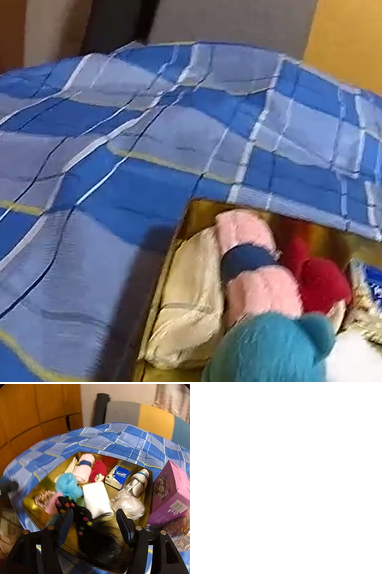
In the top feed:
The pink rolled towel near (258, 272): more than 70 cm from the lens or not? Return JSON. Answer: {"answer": false}
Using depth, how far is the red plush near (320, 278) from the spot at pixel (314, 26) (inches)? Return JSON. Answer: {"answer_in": 33.6}
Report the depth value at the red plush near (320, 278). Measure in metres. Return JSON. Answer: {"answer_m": 0.309}
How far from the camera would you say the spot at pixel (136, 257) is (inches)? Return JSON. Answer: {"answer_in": 14.0}
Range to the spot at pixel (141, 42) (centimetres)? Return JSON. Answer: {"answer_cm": 111.2}
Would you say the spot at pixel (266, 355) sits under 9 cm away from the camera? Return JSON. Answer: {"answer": false}
